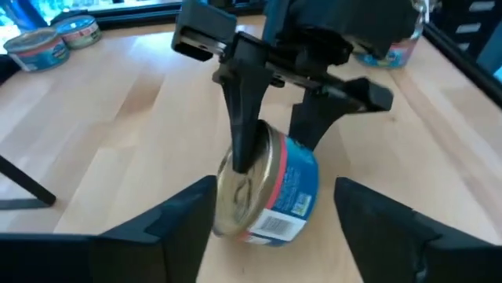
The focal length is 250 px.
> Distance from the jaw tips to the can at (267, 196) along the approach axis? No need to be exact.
3 centimetres
